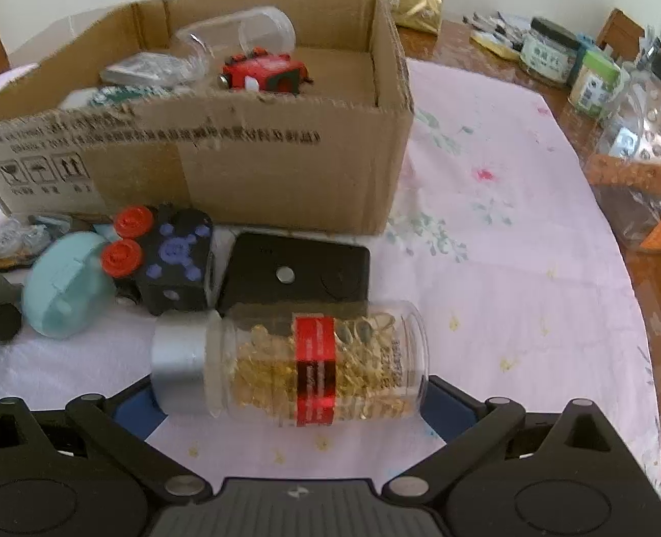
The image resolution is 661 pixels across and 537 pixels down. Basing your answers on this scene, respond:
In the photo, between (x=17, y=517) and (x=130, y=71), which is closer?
(x=17, y=517)

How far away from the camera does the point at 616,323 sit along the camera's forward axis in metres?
0.185

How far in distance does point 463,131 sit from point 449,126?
0.040 ft

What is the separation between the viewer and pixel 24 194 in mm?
169

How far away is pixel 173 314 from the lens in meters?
0.118

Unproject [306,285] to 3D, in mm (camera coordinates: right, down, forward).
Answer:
(-11, 7, 171)

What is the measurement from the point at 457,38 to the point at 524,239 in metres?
0.376

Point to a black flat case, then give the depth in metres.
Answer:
[294,275], 0.173 metres

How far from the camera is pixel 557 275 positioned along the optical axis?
20.0cm

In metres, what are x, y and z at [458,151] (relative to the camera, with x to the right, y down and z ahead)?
(0.095, -0.086, 0.259)

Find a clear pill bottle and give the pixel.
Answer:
(310, 367)

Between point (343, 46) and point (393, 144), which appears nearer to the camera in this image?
point (393, 144)

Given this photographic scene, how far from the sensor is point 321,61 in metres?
0.307

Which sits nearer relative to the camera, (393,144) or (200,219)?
(393,144)

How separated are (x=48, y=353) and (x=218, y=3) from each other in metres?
0.333

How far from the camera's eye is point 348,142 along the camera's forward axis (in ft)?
0.480

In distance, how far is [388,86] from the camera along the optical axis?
198mm

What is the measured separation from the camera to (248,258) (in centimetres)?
17.6
